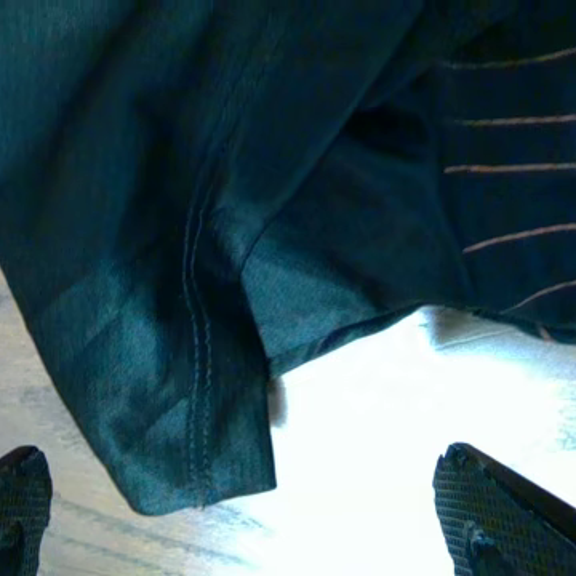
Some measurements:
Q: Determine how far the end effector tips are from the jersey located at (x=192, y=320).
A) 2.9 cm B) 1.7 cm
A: A) 2.9 cm
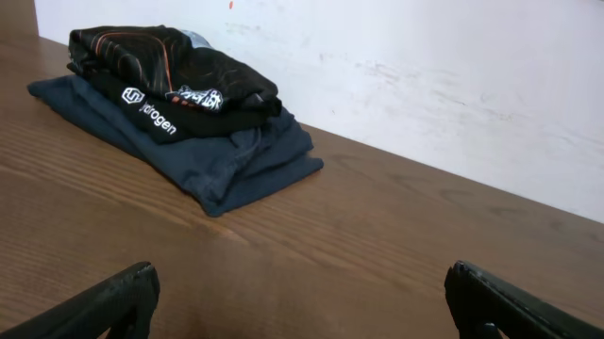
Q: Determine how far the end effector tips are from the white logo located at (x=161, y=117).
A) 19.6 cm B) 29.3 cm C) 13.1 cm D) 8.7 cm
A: B) 29.3 cm
